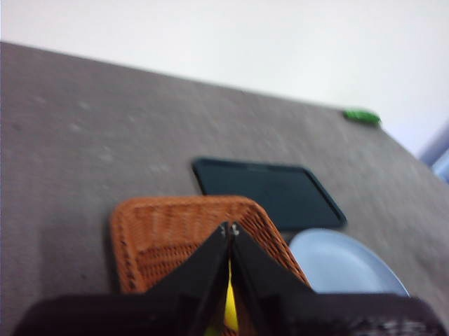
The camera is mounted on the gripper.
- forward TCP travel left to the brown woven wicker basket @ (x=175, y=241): 21.5cm
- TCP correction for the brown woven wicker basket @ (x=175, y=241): Left: 6.5cm, down: 14.7cm
